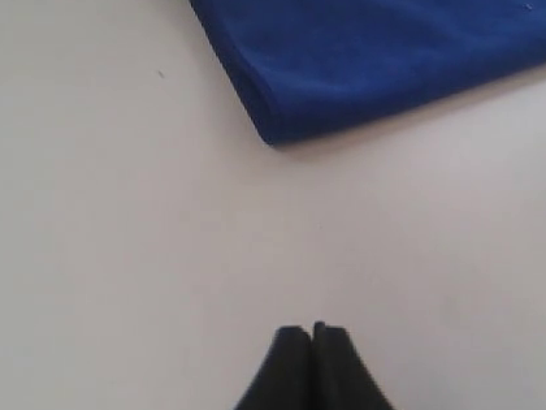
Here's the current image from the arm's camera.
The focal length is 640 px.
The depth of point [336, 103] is 340 millimeters.
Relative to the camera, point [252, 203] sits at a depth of 320 millimeters.
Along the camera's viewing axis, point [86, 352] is 271 millimeters out.
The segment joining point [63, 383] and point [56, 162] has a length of 115 millimeters.
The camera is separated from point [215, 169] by 330 millimeters.
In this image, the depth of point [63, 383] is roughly 263 millimeters.
